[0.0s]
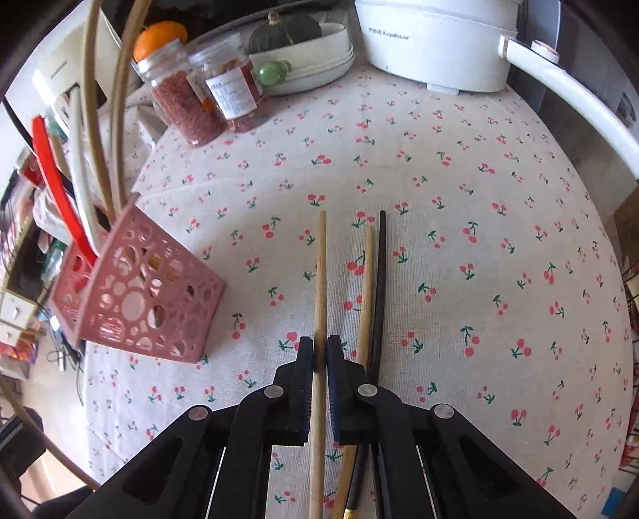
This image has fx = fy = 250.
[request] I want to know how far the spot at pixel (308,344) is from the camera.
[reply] 114 millimetres.
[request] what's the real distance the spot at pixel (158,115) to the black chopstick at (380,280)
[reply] 526 millimetres.
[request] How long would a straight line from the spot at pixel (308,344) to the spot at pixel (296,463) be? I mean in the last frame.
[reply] 78 millimetres.
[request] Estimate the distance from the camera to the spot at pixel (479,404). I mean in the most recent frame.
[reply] 107 millimetres.
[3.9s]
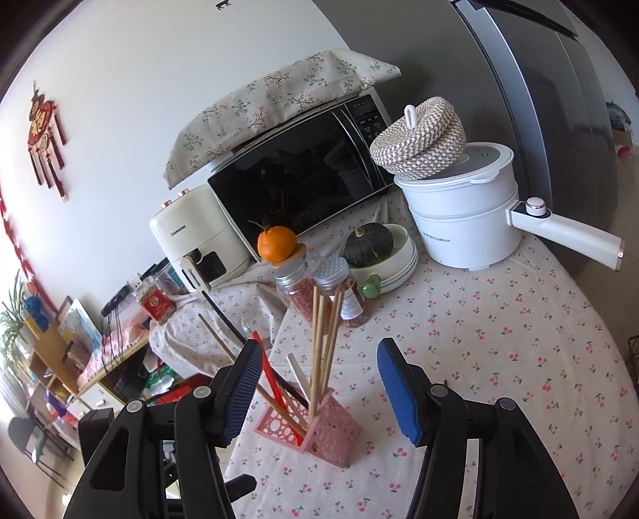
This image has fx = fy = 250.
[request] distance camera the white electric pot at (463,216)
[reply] 323 millimetres.
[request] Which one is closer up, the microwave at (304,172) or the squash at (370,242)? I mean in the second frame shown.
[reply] The squash.
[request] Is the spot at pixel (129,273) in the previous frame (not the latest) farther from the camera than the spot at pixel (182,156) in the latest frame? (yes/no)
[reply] No.
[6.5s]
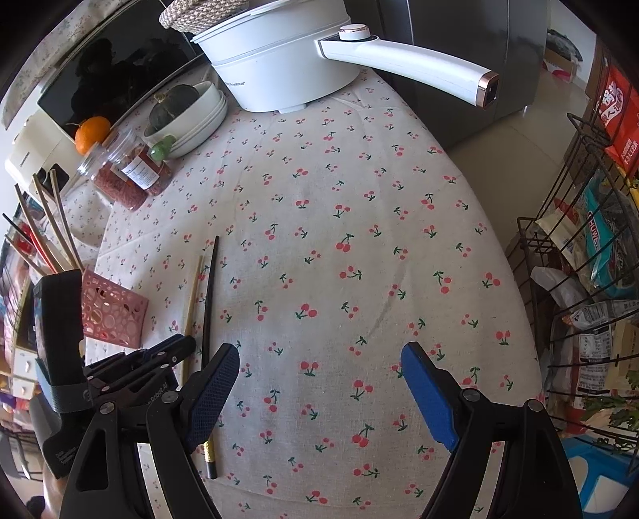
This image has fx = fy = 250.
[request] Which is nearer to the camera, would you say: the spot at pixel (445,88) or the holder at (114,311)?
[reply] The spot at pixel (445,88).
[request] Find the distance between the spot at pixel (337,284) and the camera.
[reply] 197 millimetres.
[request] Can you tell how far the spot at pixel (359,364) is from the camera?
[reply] 170 millimetres.
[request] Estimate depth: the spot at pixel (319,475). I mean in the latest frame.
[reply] 144 millimetres.
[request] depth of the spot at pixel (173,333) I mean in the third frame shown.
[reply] 226 millimetres.
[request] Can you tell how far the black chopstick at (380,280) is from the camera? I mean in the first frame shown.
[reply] 147 millimetres.
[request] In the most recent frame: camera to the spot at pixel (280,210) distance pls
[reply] 241 millimetres.
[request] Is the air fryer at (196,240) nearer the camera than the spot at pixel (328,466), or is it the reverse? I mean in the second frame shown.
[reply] The spot at pixel (328,466).
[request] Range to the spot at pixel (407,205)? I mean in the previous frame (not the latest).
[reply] 650 millimetres.
